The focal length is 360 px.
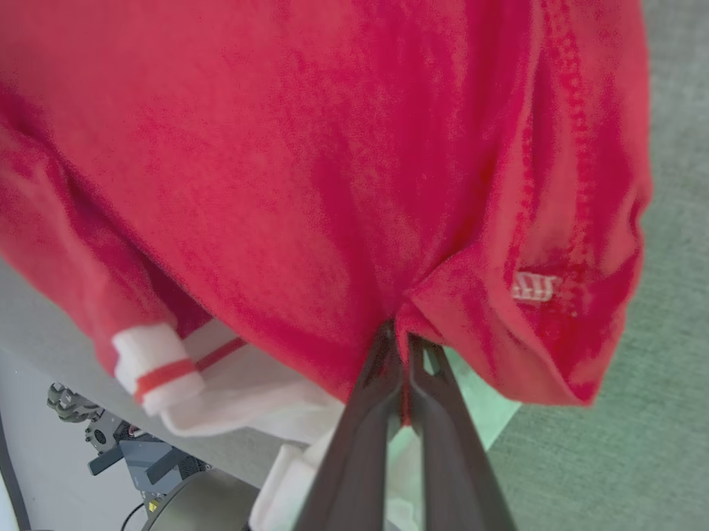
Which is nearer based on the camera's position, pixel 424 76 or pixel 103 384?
pixel 424 76

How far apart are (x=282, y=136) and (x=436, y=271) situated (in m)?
0.051

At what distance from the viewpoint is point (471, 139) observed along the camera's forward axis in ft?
0.239

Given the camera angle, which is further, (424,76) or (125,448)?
(125,448)

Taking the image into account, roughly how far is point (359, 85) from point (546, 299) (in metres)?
0.063

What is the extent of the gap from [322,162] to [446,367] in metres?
0.056

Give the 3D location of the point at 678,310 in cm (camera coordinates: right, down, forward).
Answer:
(7.6, 1.1, 7.7)

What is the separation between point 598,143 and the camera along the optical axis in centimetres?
6.4

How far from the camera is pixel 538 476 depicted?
107 mm

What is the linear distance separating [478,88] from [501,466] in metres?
0.110

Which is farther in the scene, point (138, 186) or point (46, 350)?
point (46, 350)

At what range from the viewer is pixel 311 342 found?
0.102 meters

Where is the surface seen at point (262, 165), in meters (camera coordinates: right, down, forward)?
(-0.023, -0.026, 0.096)

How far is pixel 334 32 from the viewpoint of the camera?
8.0 cm

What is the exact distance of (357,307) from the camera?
9.6 cm

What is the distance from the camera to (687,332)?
7.7cm

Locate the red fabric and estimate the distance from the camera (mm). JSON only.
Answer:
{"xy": [339, 184], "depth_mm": 90}

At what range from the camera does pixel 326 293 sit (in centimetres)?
9.8
